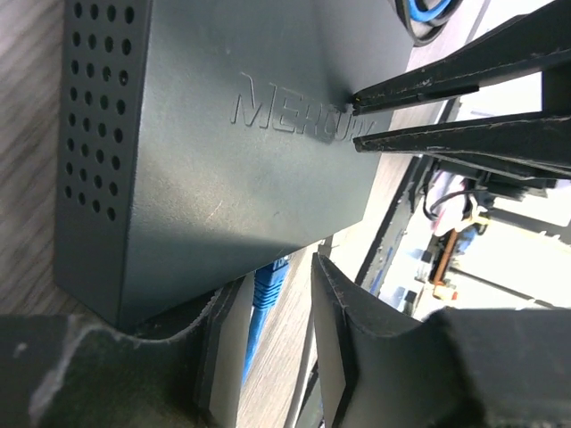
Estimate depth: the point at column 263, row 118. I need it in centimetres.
The camera is 9.1 cm from the point at column 263, row 118.
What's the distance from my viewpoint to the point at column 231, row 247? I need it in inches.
The camera is 3.8 in from the point at column 231, row 247.
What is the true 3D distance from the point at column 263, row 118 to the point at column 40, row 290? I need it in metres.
0.067 m or so.
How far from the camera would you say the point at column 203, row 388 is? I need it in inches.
2.7 in or so.
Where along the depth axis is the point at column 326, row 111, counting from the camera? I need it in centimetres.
I'd estimate 12.0 cm.
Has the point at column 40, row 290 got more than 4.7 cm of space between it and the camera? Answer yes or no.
Yes.
